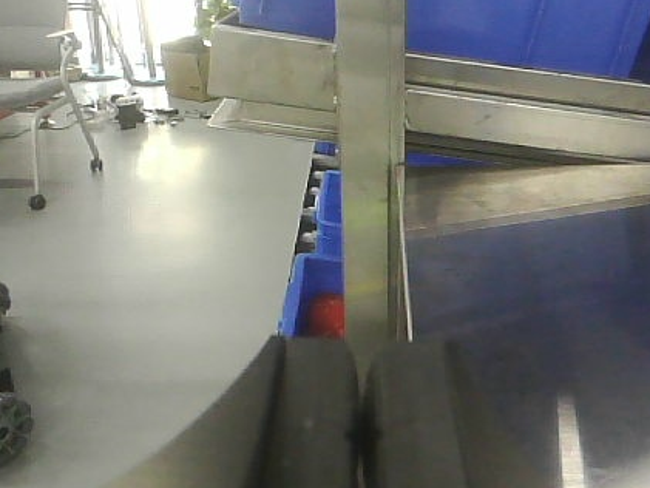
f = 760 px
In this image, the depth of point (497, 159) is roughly 735 millimetres.
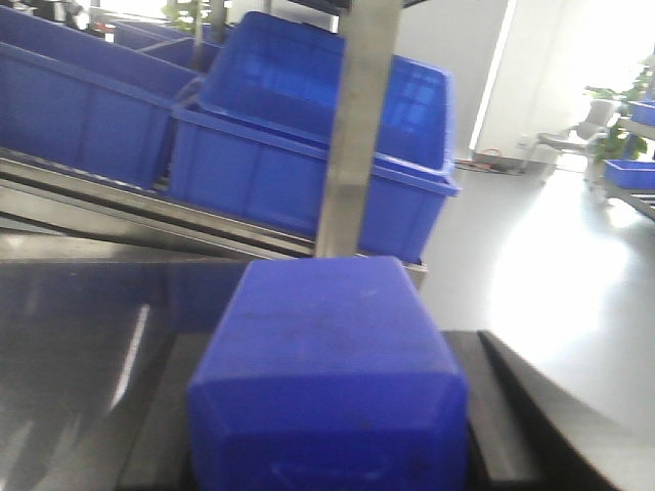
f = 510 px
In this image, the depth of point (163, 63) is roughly 941 millimetres.
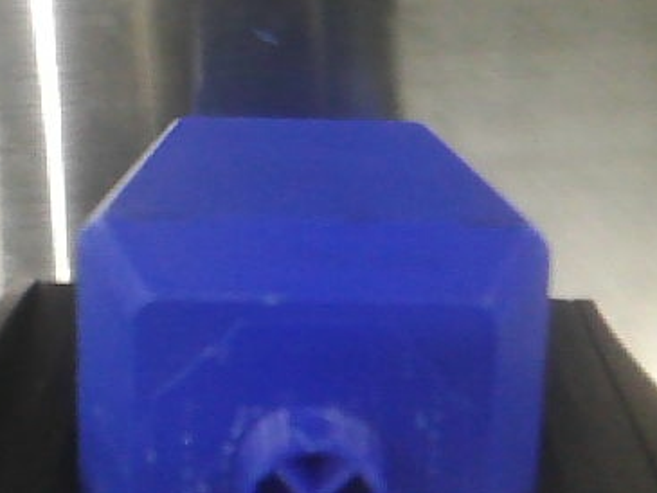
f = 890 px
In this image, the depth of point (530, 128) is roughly 171 millimetres.
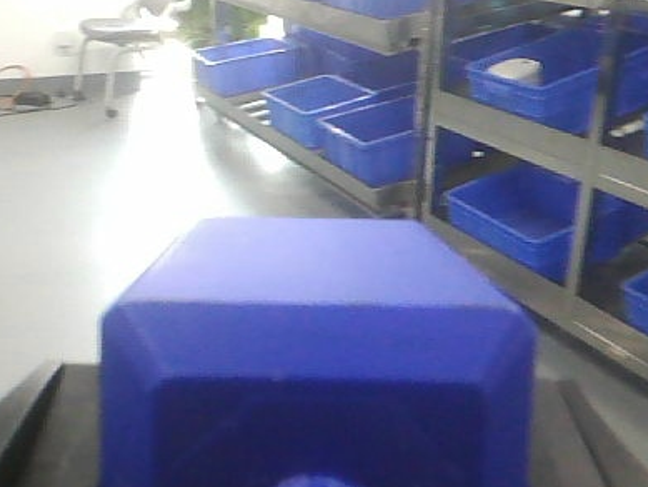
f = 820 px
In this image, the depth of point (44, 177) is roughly 3046 millimetres.
